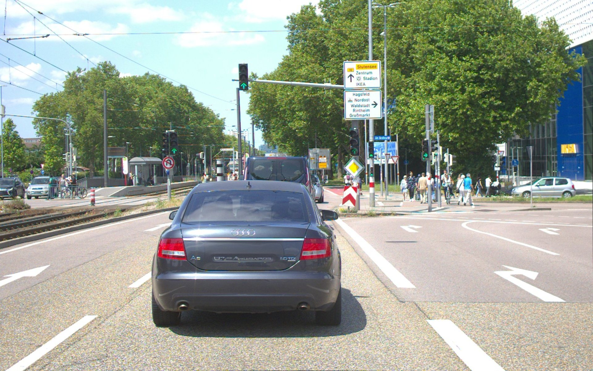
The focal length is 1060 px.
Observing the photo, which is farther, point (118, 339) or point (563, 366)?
point (118, 339)

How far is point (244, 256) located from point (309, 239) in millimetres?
590

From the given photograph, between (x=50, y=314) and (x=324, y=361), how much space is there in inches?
151

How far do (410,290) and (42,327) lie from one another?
5310 mm

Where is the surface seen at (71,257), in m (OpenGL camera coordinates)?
(-3.99, -1.34, -18.95)

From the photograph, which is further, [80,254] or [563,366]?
[80,254]

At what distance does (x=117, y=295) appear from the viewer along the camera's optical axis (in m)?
13.0

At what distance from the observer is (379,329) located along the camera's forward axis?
33.5 feet

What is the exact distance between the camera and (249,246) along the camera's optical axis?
30.4ft

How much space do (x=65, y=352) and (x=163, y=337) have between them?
3.51 ft

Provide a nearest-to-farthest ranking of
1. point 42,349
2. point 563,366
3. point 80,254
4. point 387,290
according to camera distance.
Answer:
1. point 563,366
2. point 42,349
3. point 387,290
4. point 80,254

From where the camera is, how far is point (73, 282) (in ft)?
47.9

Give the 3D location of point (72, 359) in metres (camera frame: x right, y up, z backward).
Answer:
(-1.79, -1.42, -8.55)

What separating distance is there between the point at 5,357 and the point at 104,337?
4.04 ft

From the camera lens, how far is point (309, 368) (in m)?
8.33

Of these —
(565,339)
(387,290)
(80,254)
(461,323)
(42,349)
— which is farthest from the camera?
(80,254)

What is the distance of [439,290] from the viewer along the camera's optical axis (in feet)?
44.8

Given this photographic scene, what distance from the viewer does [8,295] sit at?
13.1 metres

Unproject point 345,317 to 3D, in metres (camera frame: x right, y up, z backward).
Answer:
(0.48, -1.26, -9.92)

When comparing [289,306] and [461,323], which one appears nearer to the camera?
[289,306]

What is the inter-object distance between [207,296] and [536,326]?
11.6ft

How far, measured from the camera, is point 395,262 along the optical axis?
17.7 m

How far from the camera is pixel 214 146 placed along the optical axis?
7365 cm
